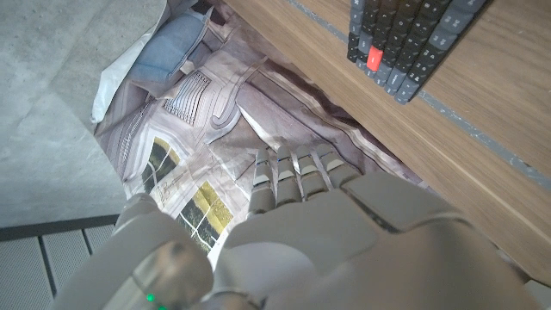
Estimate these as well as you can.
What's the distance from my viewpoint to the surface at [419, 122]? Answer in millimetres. 311 millimetres
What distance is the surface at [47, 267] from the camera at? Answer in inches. 40.9 inches
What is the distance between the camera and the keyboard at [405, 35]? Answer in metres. 0.193 metres
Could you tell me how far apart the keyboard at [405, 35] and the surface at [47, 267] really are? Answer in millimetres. 1706 millimetres
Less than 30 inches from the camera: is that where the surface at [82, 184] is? no
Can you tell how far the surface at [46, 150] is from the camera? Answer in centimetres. 88.2 centimetres
